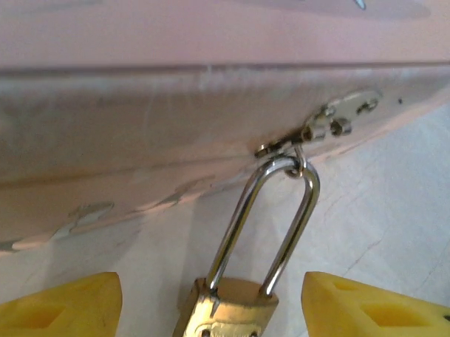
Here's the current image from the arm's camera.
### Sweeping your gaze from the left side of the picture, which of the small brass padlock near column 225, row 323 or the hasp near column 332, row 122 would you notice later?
The hasp.

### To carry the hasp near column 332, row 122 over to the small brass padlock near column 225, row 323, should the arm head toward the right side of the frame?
No.

